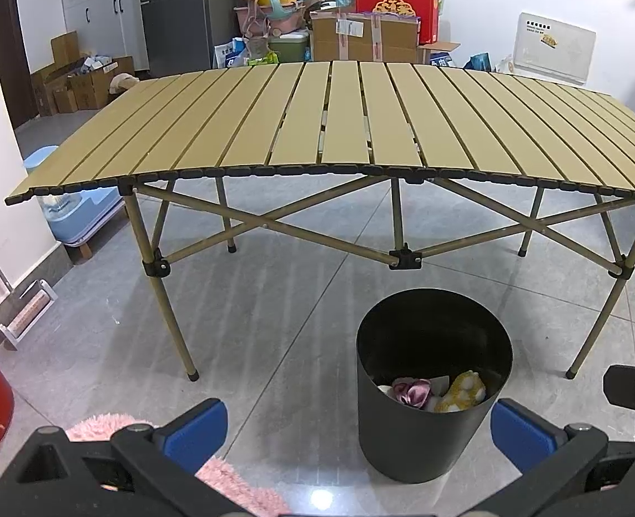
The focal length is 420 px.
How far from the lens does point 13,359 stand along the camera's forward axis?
2.859 ft

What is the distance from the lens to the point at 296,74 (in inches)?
31.01

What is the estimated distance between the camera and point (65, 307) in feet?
3.319

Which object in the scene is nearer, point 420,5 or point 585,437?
point 585,437

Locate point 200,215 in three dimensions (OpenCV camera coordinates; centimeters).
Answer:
(-37.4, -14.1, 129.3)

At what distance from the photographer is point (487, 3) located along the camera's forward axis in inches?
71.32

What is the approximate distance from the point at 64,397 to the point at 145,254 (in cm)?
47.5

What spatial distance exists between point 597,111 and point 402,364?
25.92 inches

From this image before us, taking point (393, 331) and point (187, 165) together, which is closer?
point (187, 165)

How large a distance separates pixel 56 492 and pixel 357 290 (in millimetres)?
953

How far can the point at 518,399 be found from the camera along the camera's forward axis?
73.0cm

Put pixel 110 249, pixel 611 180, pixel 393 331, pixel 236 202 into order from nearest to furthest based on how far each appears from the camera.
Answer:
pixel 611 180 < pixel 393 331 < pixel 110 249 < pixel 236 202

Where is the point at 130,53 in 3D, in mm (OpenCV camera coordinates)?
(-1405, -1533, 2592)

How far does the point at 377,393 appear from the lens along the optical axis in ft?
1.582

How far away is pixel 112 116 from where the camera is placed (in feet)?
2.274

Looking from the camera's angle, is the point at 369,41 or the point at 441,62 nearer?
the point at 369,41

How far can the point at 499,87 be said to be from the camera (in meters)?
0.734

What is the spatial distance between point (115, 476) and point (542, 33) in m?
2.450

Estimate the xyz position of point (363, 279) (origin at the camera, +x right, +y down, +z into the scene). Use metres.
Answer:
(0.115, 0.051, 1.026)

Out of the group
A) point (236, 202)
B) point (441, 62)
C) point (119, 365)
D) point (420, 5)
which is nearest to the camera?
point (119, 365)

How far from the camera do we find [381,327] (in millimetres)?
615

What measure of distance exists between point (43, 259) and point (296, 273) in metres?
0.757

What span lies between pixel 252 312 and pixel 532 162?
0.694 meters
